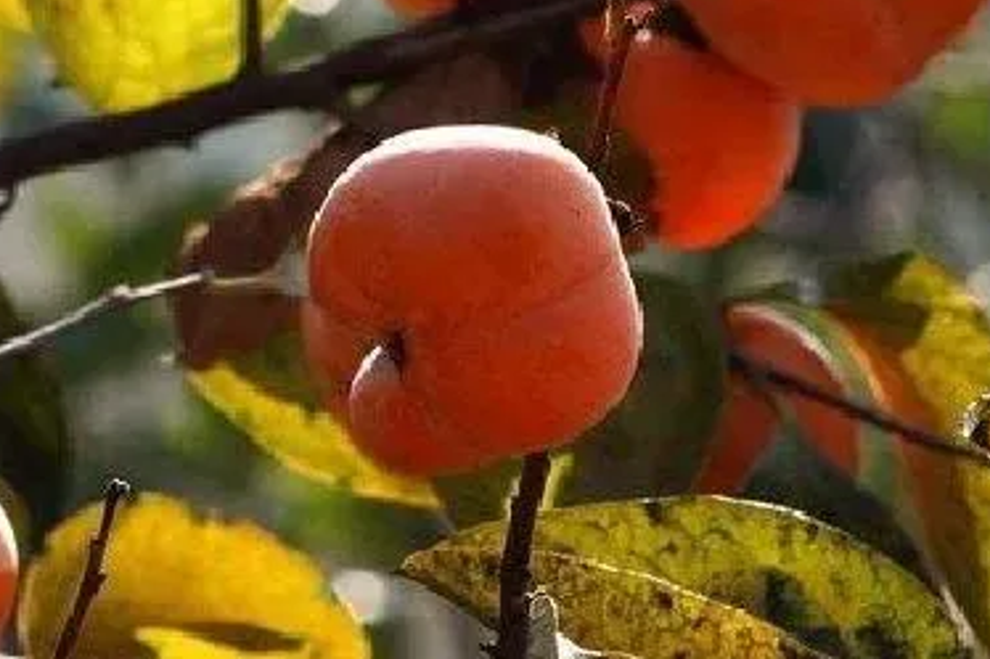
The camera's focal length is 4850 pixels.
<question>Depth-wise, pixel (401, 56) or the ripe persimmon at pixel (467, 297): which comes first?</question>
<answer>ripe persimmon at pixel (467, 297)</answer>
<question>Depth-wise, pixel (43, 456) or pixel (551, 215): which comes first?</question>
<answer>pixel (551, 215)</answer>
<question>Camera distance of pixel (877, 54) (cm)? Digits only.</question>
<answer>102.5</answer>
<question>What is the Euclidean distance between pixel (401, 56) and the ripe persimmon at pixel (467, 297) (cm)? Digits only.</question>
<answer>24.2</answer>
